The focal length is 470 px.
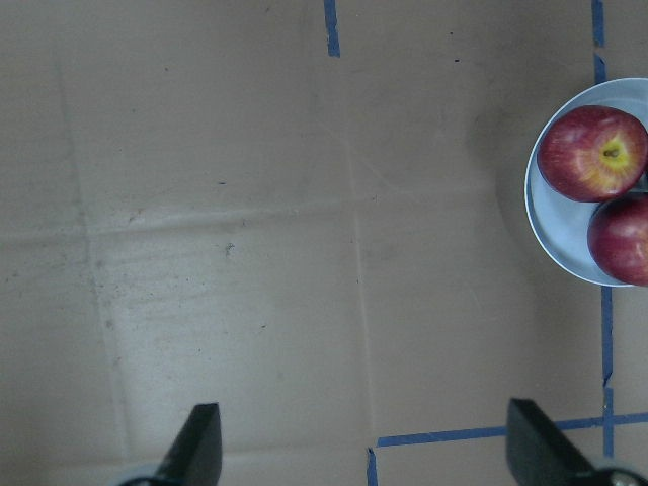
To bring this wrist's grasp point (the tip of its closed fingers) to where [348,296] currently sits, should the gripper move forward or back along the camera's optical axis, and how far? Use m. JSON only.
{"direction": "forward", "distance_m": 0.289}

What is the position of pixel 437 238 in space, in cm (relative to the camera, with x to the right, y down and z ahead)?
(10.6, -0.6, 44.1)

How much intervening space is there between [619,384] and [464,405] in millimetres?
153

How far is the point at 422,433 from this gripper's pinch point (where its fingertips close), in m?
0.34

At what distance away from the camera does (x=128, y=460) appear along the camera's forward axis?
47.3cm

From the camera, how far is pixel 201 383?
461mm

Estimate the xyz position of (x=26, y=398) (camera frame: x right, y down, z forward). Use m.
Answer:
(-0.296, 0.153, 0.465)

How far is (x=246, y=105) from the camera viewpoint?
426mm

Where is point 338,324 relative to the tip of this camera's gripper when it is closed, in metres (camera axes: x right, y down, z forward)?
(0.001, 0.019, 0.293)

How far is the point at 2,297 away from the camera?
1.481 feet

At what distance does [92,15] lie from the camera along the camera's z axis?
0.42 metres

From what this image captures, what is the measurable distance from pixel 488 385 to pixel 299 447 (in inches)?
7.77

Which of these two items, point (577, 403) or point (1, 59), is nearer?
point (1, 59)

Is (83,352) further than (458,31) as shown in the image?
Yes

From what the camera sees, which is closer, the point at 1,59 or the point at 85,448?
the point at 1,59

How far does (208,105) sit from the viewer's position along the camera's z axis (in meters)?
0.43

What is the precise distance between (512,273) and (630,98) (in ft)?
0.60

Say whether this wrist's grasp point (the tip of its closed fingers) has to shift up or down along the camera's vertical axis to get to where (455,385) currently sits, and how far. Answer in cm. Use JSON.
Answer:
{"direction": "down", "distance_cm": 8.0}

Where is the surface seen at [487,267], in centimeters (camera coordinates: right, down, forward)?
(15.3, 2.2, 44.5)

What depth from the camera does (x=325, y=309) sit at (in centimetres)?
45.1

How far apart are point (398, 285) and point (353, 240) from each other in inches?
2.38

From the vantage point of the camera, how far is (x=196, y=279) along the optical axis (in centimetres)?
44.8

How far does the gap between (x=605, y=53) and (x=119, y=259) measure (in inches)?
19.01

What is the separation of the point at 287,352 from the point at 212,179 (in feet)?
0.59

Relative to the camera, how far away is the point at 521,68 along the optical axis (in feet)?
1.38
